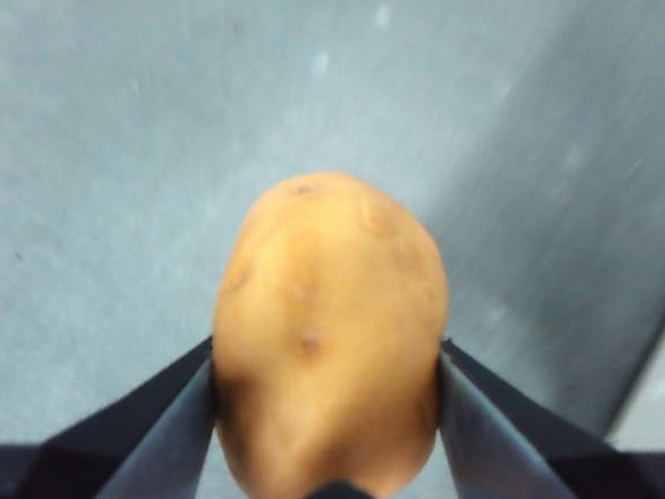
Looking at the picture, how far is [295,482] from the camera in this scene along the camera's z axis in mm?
95

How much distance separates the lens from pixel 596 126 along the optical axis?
41.0 centimetres

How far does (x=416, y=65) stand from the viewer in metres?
0.421

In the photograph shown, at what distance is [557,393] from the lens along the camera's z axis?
339mm

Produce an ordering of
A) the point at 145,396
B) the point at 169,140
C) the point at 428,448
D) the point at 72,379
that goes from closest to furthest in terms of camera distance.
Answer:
the point at 145,396, the point at 428,448, the point at 72,379, the point at 169,140

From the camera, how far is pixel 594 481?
0.067 meters

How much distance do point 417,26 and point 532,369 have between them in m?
0.288

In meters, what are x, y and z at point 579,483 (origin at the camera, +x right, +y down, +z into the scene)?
(0.034, 0.032, 0.070)

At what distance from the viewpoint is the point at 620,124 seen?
1.349 ft

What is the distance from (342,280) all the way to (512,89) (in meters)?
0.371

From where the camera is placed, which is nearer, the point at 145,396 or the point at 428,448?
the point at 145,396

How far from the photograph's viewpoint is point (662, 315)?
0.360 m

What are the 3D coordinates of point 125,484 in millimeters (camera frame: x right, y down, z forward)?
(-31, 36, 78)

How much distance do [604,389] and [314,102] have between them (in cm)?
29.1

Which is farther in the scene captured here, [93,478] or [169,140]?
[169,140]

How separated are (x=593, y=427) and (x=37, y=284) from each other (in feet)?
1.230

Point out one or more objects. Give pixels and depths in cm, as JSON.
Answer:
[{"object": "potato", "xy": [326, 333], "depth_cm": 9.9}]

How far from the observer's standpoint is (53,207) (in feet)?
1.195
